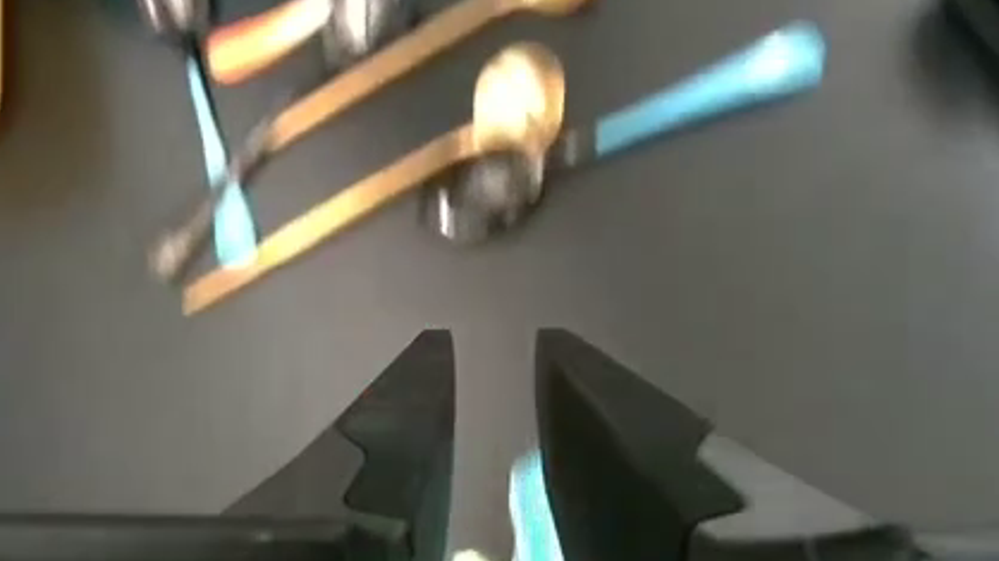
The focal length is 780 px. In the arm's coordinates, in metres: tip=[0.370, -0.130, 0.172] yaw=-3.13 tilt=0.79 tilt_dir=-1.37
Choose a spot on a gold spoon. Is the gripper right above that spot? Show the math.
Gold spoon: at (519, 87)
Going straight down, the gripper lands at: (545, 487)
Gap right in the image ~ 0.001 m
Gap up in the image ~ 0.148 m
Image right, in the arm's axes = (cos(yaw), sin(yaw)) = (cos(-3.13), sin(-3.13)) = (-1.000, -0.012)
Image up, in the arm's axes = (-sin(yaw), cos(yaw)) = (0.012, -1.000)
Move = gap right * image right + gap up * image up = 0.001 * (-1.000, -0.012) + 0.148 * (0.012, -1.000) = (0.001, -0.148) m
Target = tip + move = (0.370, -0.130) + (0.001, -0.148) = (0.371, -0.278) m
Distance to move = sqrt(0.001**2 + (-0.148)**2) = 0.148 m
Lined up (within 0.02 m)? 0.148 >= 0.02, so no
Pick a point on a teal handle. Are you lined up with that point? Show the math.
Teal handle: at (775, 70)
Going straight down, the gripper lands at: (545, 487)
Gap right in the image ~ 0.100 m
Gap up in the image ~ 0.153 m
Image right, in the arm's axes = (cos(yaw), sin(yaw)) = (cos(-3.13), sin(-3.13)) = (-1.000, -0.012)
Image up, in the arm's axes = (-sin(yaw), cos(yaw)) = (0.012, -1.000)
Move = gap right * image right + gap up * image up = 0.100 * (-1.000, -0.012) + 0.153 * (0.012, -1.000) = (-0.098, -0.154) m
Target = tip + move = (0.370, -0.130) + (-0.098, -0.154) = (0.272, -0.284) m
Distance to move = sqrt((-0.098)**2 + (-0.154)**2) = 0.183 m
Lined up (within 0.02 m)? 0.183 >= 0.02, so no
